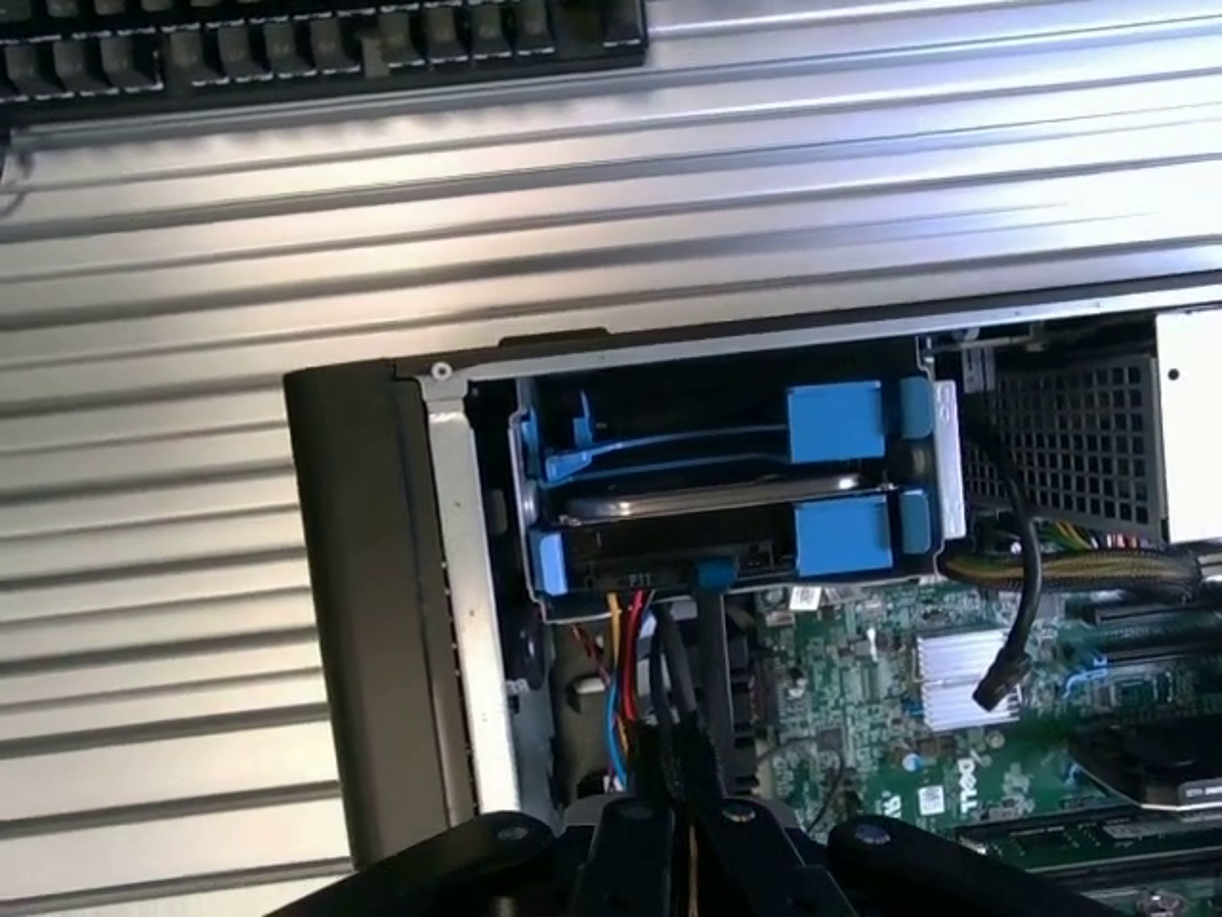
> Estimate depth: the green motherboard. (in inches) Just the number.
14.0
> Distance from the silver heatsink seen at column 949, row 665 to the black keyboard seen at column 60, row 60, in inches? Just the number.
18.5
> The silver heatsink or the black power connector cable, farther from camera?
silver heatsink
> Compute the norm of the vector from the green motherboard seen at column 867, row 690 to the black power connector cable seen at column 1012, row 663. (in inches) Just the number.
3.7
